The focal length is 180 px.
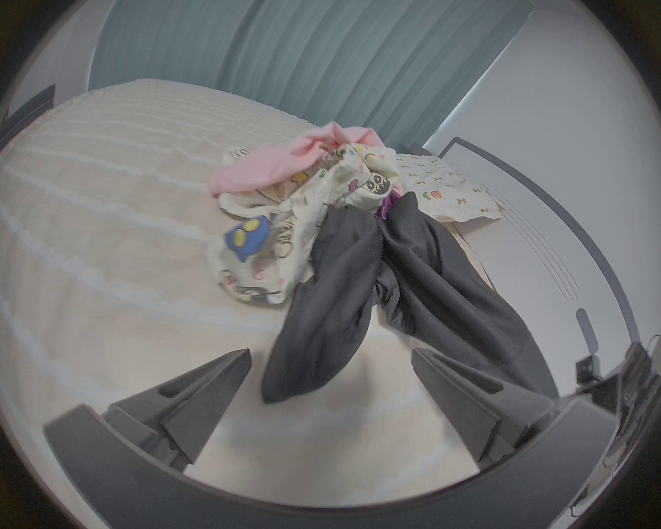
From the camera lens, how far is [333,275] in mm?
144

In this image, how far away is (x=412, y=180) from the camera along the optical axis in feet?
2.386

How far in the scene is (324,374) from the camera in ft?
0.418

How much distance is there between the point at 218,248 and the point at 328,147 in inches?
6.42

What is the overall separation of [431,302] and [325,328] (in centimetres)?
11.0

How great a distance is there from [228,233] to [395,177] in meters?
0.200

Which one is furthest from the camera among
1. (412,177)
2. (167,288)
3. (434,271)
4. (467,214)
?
(412,177)

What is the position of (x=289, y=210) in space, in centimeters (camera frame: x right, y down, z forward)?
(-3.7, -4.8, 15.5)

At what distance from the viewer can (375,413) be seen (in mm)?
129

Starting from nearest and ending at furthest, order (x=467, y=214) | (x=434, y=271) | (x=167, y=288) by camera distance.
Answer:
(x=167, y=288)
(x=434, y=271)
(x=467, y=214)

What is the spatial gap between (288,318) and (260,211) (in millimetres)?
121

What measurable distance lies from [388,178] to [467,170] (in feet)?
3.239

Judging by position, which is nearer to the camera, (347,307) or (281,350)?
(281,350)

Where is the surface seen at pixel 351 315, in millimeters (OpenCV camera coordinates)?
(19, 45, 151)

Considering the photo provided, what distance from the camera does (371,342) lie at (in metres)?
0.178

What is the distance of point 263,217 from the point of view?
0.142m

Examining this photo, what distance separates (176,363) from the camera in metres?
0.086

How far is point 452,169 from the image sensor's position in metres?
0.804

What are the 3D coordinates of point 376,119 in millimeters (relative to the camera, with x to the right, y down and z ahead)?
(351, -1099, 1105)

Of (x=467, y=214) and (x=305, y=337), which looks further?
(x=467, y=214)

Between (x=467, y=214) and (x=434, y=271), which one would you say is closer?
(x=434, y=271)

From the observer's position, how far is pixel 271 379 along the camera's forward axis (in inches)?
4.07

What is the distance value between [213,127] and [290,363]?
19.14 inches
